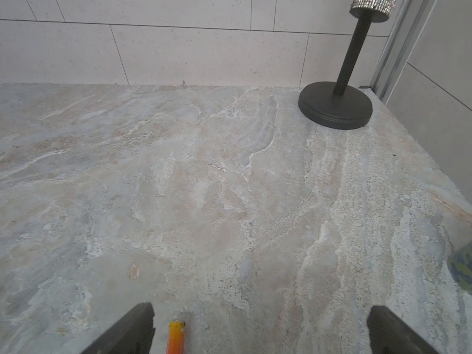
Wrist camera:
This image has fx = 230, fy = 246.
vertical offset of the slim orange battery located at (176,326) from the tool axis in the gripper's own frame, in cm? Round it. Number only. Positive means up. -6
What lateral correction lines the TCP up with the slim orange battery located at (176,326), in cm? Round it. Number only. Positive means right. -6
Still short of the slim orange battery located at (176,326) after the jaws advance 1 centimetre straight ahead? Yes.
